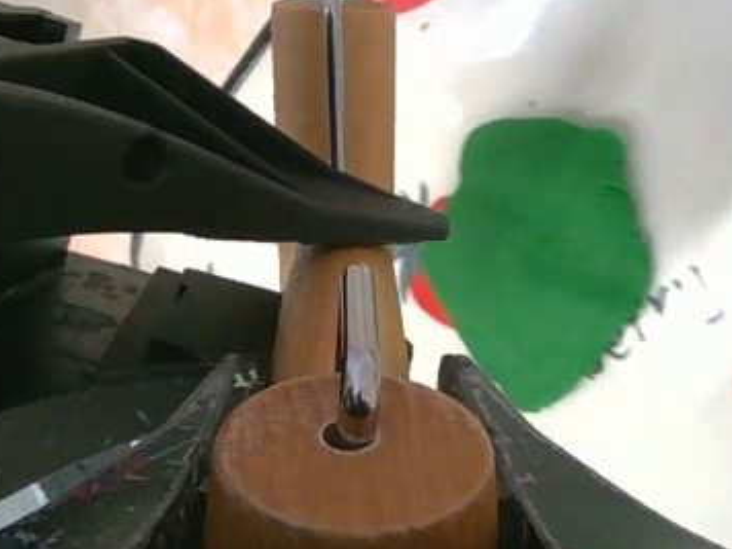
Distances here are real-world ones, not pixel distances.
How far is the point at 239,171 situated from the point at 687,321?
156 millimetres

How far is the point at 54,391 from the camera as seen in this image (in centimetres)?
14.9

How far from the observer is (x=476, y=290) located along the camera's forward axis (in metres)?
0.300

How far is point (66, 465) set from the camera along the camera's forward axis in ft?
0.502

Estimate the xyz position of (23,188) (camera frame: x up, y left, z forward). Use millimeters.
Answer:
(12, 45, 118)

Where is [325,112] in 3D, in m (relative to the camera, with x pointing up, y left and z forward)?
(0.035, 0.009, 0.193)

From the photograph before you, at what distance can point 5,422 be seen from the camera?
13.9 centimetres

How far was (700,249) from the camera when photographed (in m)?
0.247

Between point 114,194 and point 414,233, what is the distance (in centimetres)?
7.1

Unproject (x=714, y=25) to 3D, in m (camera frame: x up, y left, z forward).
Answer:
(0.066, -0.093, 0.232)

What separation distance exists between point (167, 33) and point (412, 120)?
0.471 ft

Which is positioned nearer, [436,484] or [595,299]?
[436,484]

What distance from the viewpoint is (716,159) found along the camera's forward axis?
9.42 inches

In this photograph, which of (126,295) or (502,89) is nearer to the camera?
(126,295)

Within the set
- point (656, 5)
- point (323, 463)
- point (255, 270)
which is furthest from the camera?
point (255, 270)

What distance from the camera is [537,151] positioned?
0.899 ft

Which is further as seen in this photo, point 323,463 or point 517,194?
point 517,194

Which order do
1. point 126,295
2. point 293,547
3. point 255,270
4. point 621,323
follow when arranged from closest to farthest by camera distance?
point 293,547
point 126,295
point 621,323
point 255,270

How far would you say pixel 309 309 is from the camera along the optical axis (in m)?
0.164

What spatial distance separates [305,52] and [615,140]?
107mm

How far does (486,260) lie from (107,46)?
0.522 feet

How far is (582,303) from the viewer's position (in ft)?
0.897

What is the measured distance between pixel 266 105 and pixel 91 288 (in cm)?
18.3
